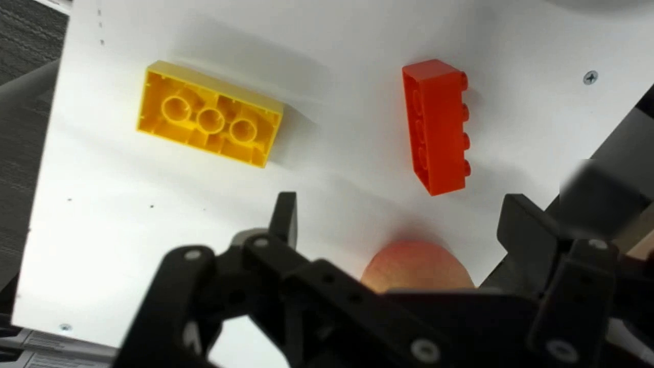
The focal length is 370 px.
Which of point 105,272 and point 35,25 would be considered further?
point 35,25

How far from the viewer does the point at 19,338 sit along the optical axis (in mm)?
597

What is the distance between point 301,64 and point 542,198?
7.13 inches

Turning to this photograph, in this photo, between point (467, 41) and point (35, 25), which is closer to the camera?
point (467, 41)

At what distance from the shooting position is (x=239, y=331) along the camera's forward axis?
279 millimetres

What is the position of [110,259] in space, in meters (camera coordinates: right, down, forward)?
(-0.138, 0.047, 0.237)

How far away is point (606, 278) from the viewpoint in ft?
0.301

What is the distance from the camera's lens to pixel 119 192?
0.216 meters

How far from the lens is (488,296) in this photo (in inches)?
3.71

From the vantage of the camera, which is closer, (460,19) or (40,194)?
(460,19)

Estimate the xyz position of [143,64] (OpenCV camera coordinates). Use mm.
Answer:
(-92, -60, 186)

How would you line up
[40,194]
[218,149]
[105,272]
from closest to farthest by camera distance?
[218,149] < [40,194] < [105,272]

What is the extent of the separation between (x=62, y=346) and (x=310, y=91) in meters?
0.658

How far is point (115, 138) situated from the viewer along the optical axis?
0.661ft

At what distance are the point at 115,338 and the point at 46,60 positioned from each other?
0.914 metres

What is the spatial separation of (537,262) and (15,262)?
1510mm

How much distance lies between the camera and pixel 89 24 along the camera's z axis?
175 mm

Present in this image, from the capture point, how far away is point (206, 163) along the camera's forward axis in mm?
213

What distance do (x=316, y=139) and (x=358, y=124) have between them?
0.99 inches

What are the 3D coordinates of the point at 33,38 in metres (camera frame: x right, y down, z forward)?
(-0.686, -0.341, 0.871)

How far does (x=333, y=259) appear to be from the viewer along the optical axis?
256 millimetres

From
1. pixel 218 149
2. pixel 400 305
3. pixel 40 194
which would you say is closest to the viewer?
pixel 400 305

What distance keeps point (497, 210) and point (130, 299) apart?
0.255 meters
